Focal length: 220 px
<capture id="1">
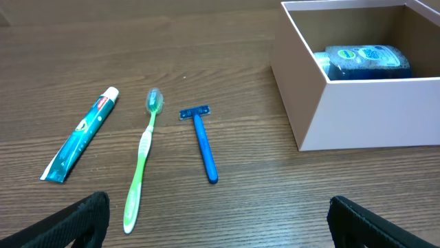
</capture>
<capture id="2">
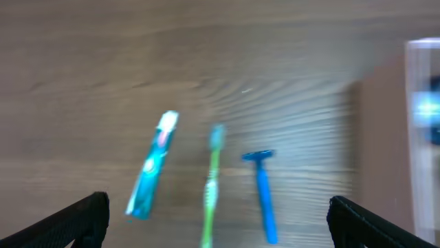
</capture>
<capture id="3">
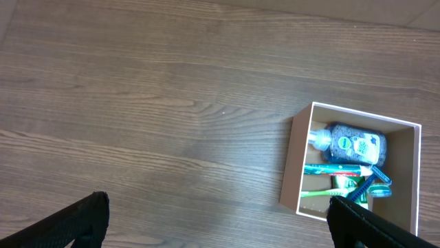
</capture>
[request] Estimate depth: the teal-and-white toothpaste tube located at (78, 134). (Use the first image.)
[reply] Maybe 10.7 inches.
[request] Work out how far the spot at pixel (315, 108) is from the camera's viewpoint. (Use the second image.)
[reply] 11.9 inches or so.
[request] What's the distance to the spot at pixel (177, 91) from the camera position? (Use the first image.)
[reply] Close to 13.7 inches.
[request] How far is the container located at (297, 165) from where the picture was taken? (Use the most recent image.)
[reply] 15.4 inches from the camera.
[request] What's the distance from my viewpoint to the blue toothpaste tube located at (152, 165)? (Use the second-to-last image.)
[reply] 11.7 inches or so.
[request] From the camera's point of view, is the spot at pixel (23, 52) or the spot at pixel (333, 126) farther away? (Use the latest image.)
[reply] The spot at pixel (23, 52) lies farther out.
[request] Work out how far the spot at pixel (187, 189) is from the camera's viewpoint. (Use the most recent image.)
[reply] It's about 17.7 inches away.
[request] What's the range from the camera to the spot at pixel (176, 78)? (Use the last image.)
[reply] Around 19.7 inches.
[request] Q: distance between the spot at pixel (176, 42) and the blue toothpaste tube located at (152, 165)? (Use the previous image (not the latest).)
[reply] About 7.4 inches, straight-line.
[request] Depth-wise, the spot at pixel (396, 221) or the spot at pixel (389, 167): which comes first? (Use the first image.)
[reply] It looks like the spot at pixel (396, 221) is nearer.
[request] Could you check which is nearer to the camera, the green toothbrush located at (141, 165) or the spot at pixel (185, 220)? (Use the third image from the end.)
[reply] That's the spot at pixel (185, 220).
